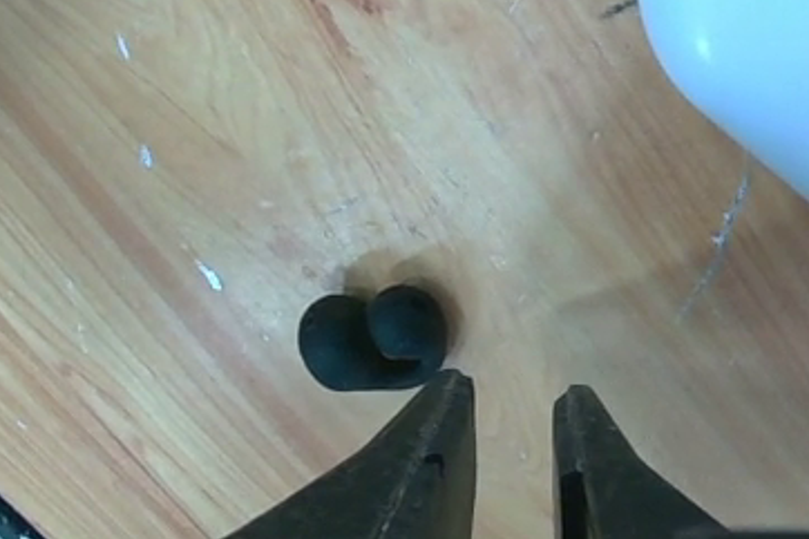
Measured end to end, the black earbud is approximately 3 cm.
